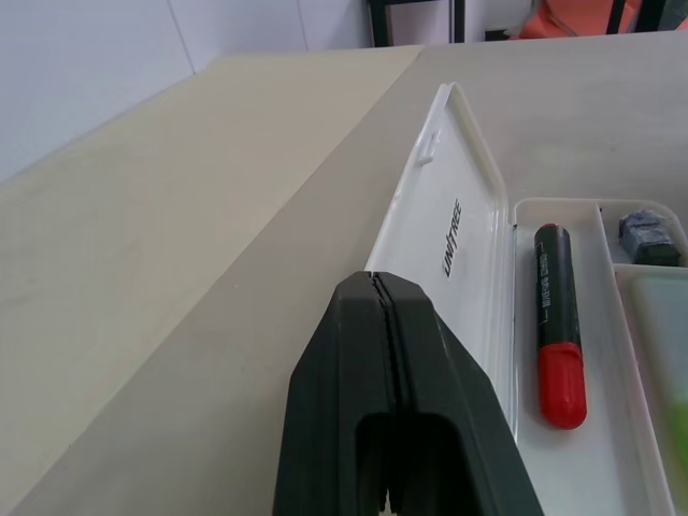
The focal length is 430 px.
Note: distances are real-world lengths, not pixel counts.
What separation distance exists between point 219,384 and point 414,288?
163 millimetres

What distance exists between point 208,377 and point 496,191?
19.8 centimetres

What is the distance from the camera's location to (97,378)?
229 millimetres

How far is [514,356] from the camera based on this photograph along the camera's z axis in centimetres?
19.2

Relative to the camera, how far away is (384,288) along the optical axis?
0.274ft

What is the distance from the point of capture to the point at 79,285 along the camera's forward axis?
0.30m

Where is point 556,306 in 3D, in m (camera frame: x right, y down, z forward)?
(0.097, 0.021, 0.192)

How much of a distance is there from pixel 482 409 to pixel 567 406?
0.403 feet

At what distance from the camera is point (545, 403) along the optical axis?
164 mm

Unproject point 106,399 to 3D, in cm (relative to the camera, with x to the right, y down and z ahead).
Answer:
(-12.2, 7.2, 21.7)

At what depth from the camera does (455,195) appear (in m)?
0.20

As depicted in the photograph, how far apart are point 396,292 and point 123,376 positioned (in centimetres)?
20.5

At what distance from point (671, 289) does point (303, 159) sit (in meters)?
0.30

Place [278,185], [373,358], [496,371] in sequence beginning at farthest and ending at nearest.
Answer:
[278,185]
[496,371]
[373,358]

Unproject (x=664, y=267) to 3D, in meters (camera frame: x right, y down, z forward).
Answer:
(0.159, 0.003, 0.208)

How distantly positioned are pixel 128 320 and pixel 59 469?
94mm

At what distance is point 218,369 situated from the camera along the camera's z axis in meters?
0.22

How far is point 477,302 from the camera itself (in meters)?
0.20

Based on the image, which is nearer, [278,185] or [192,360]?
[192,360]

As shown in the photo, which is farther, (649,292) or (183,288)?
(183,288)

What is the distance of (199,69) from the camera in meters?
0.71

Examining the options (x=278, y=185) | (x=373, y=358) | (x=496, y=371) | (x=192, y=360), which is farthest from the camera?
(x=278, y=185)

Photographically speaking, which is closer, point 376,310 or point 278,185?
point 376,310
